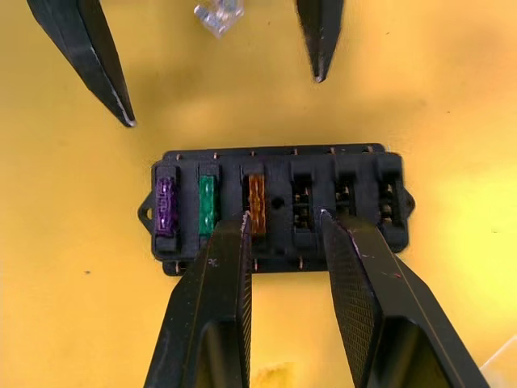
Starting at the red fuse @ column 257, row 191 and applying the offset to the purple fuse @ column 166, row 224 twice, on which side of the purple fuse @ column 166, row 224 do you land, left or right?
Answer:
left
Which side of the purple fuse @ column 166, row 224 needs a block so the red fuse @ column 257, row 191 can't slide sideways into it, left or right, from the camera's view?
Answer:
right
